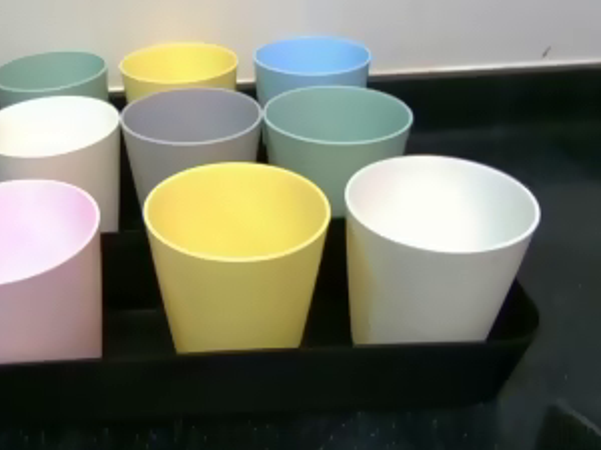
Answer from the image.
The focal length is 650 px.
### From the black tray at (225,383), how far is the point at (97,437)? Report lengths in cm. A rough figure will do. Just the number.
6

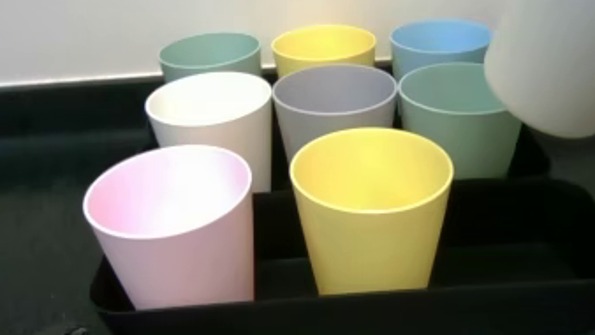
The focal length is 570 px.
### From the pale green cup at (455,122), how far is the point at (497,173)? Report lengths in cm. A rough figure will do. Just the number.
6

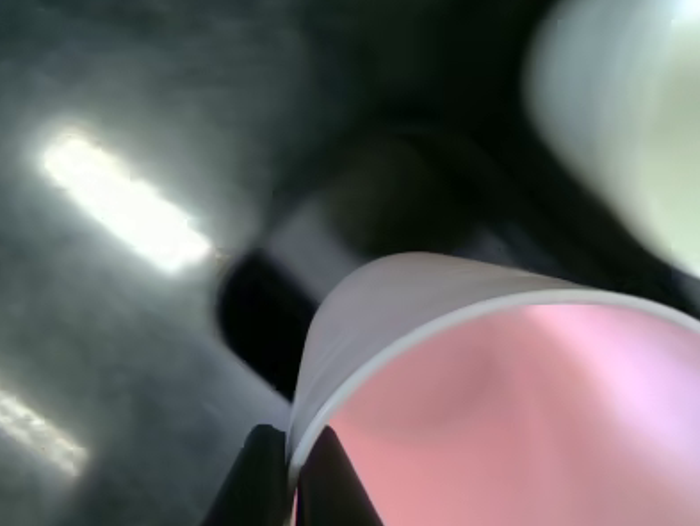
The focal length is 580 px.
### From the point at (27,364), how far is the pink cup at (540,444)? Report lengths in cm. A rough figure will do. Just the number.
19

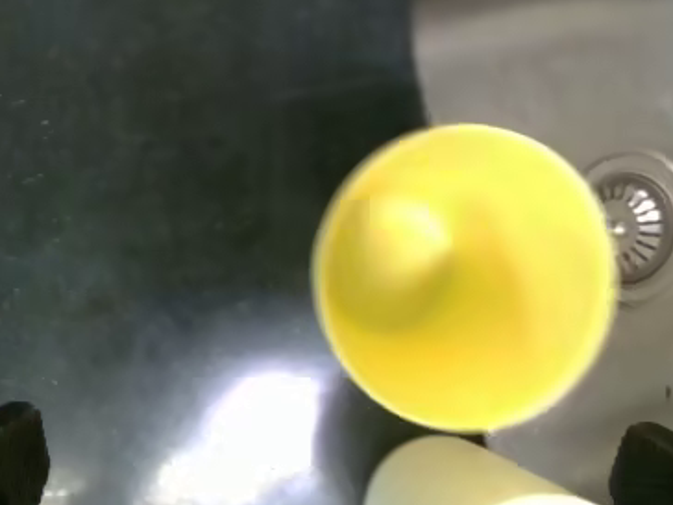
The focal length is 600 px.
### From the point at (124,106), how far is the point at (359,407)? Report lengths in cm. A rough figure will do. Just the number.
15

